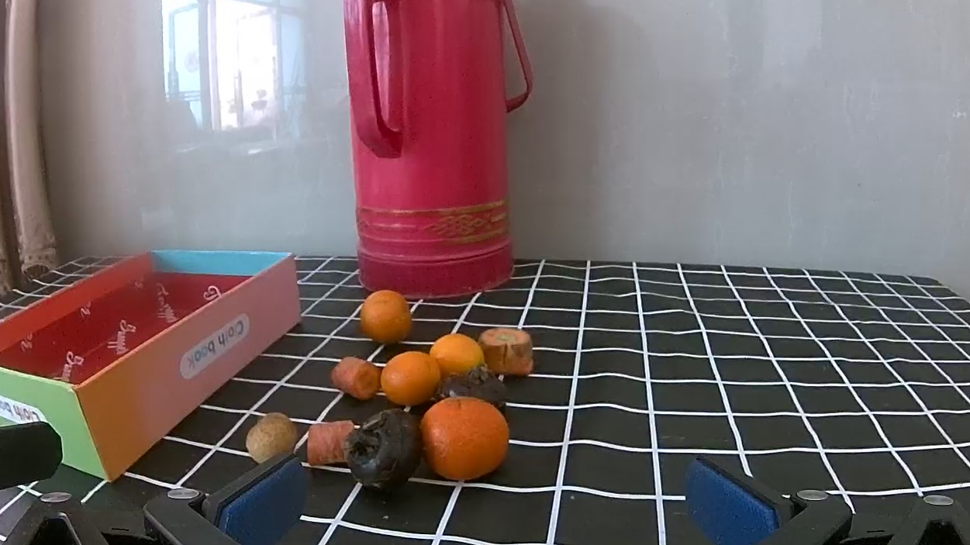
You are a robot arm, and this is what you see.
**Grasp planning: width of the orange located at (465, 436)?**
3.9 cm.

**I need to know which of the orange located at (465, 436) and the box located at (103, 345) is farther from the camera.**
The box.

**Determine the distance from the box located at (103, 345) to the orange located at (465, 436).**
34.7 cm.

